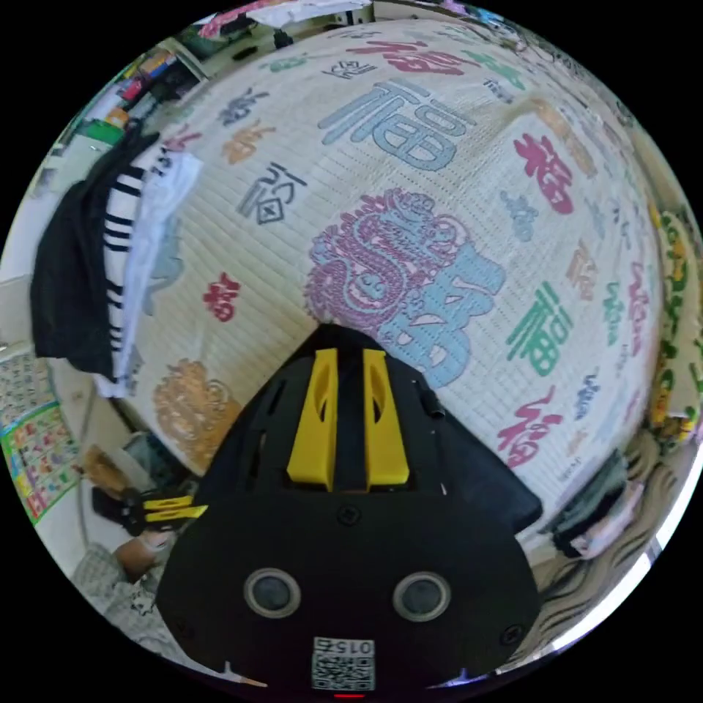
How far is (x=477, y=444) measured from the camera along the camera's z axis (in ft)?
0.423

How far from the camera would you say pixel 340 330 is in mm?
122
